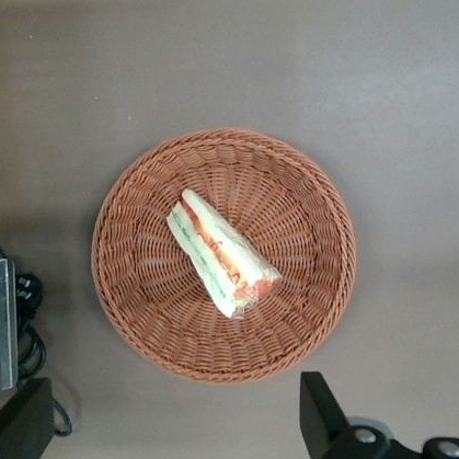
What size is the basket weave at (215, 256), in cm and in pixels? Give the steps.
Physical span ≈ 29.2 cm
Endpoints: (92, 256), (354, 256)
Apparent span = 354 − 92 = 262 px
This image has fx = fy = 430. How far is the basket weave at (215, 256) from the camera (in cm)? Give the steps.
Depth = focal length × physical span / apparent span = 430 × 29.2 / 262 = 47.9 cm
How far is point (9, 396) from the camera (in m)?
0.571
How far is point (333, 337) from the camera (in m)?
0.552
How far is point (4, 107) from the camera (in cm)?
49.1
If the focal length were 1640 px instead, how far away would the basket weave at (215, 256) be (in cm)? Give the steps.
Depth = focal length × physical span / apparent span = 1640 × 29.2 / 262 = 182.8 cm
